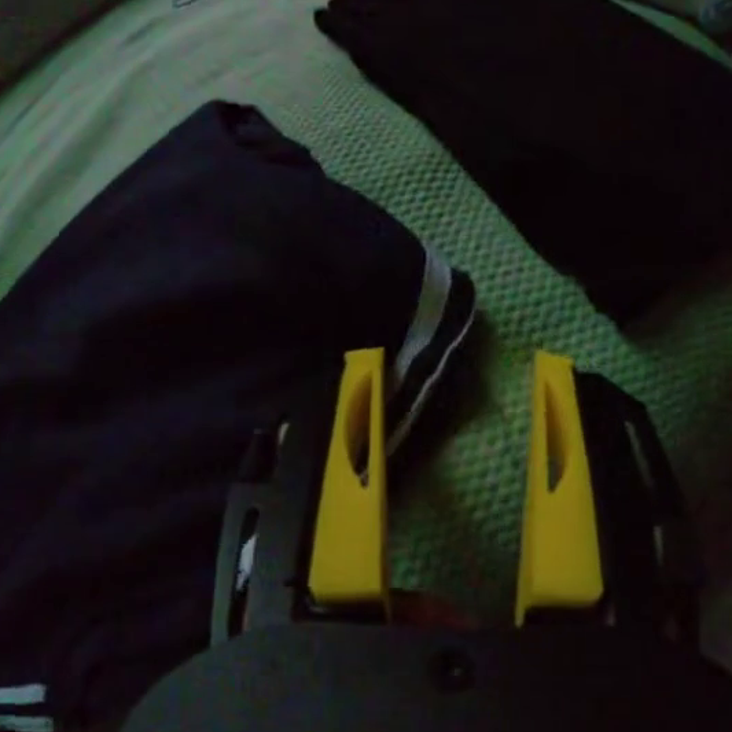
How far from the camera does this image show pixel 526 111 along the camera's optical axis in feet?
0.728

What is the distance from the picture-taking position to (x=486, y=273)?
0.214 metres

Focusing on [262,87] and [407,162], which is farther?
[262,87]

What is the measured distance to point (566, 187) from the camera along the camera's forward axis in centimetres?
20.8

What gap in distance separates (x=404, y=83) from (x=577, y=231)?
0.194 m

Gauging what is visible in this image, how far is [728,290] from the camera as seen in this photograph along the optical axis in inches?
7.39

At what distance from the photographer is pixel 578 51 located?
0.749 ft

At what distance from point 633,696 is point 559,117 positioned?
30.4 cm

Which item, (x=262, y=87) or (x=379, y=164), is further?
(x=262, y=87)

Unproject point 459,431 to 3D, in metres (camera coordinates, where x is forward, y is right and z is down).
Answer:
(0.190, 0.047, 0.034)

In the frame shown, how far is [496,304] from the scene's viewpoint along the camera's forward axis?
20.7 centimetres

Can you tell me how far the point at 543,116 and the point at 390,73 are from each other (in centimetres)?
14.1

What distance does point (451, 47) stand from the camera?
9.97 inches

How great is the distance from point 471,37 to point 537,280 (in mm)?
238

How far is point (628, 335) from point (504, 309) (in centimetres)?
7.8

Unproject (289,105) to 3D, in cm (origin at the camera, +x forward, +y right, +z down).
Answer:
(29.3, -7.8, -22.3)

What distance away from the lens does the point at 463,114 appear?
0.799ft

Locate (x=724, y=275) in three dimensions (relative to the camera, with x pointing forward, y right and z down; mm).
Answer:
(191, 252, -71)

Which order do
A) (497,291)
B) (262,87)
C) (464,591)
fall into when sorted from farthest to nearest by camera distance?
(262,87), (497,291), (464,591)

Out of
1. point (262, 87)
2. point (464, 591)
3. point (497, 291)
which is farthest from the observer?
point (262, 87)

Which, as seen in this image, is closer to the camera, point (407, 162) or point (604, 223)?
point (604, 223)

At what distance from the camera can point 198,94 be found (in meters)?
0.338

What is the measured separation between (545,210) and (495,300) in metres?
0.074
